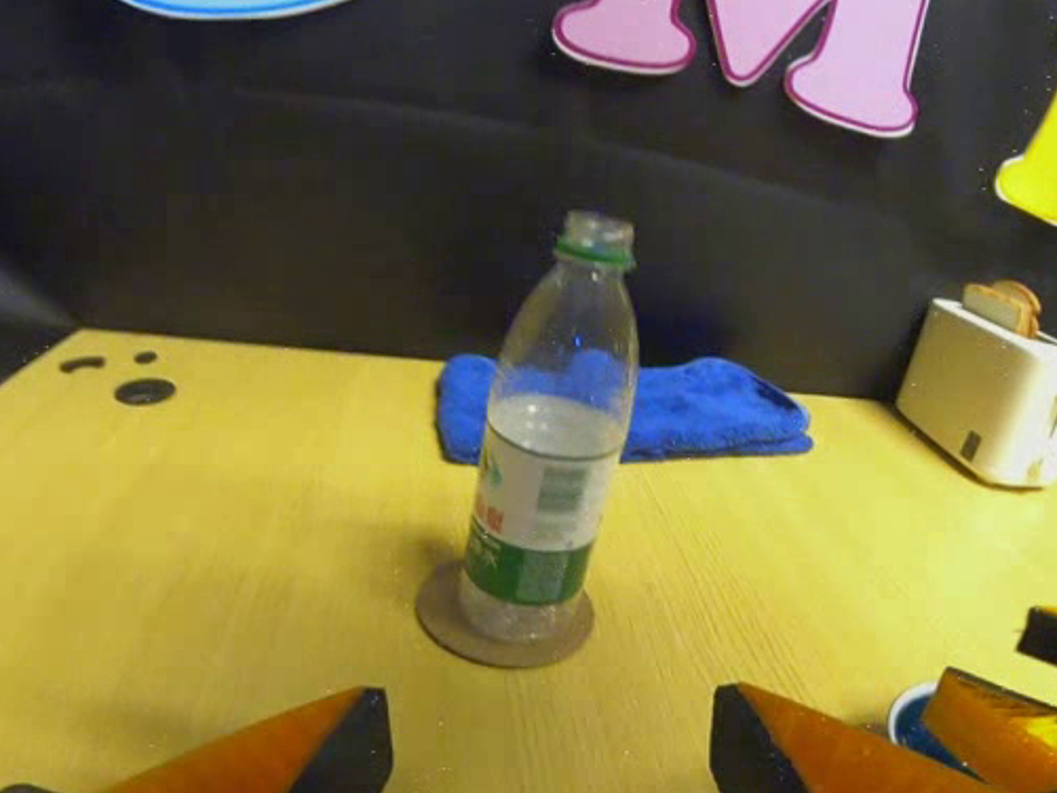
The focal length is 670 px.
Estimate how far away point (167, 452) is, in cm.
42.9
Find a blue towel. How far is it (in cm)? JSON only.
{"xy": [712, 408], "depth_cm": 59.6}
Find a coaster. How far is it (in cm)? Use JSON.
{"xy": [439, 597], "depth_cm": 35.5}
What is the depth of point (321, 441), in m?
0.48
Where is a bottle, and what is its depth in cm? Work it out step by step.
Location: (551, 424)
Endpoints: (486, 414), (622, 440)
Size in pixels = sqrt((622 - 486)^2 + (440 - 414)^2) = 138 px
Real size: about 5.9 cm
Distance from the camera = focal length * real size / size in pixels = 670 * 5.9 / 138 = 28.6 cm
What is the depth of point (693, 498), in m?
0.50
